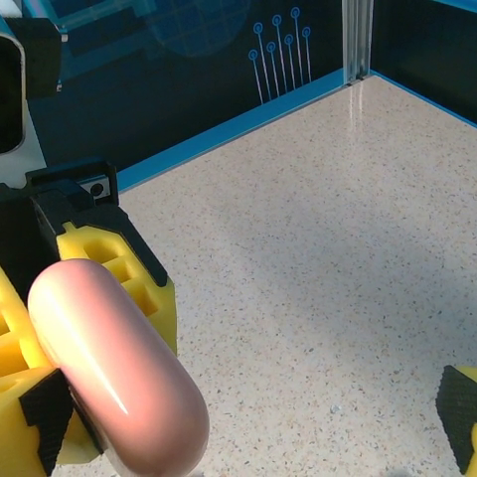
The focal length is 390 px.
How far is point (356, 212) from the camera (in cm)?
52.2
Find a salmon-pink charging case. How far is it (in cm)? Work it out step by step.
Location: (145, 406)
Endpoints: (75, 396), (164, 342)
Size in pixels = √((164 − 75)² + (396 − 342)²) = 104 px
Real size ≈ 2.2 cm
Distance from the camera = focal length × real size / size in pixels = 390 × 2.2 / 104 = 8.3 cm
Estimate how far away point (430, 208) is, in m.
0.502
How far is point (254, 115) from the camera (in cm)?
73.3
